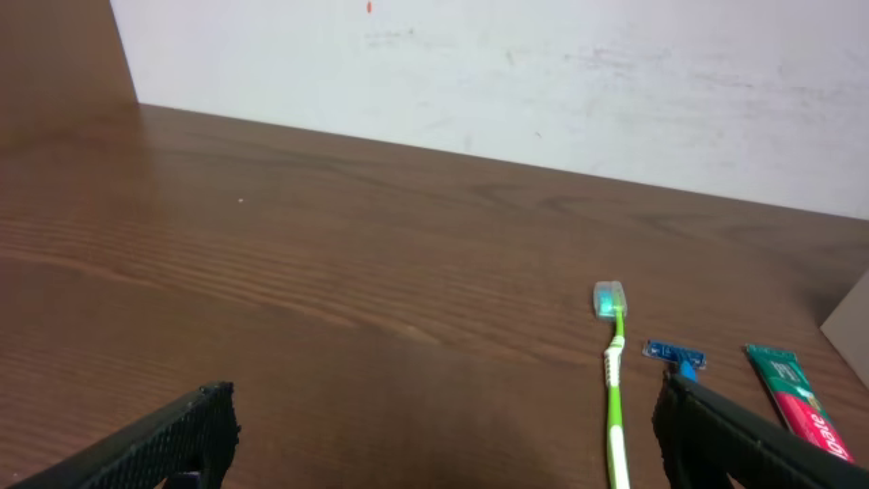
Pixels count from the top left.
Q1. Fill the blank with left or right so the sentence is incorrect for the camera view: 'The gripper is not to the ___ of the toothpaste tube.'
A1. left

Q2. Poking the toothpaste tube so it moves toward the image's vertical centre line: right or left side?
A2. right

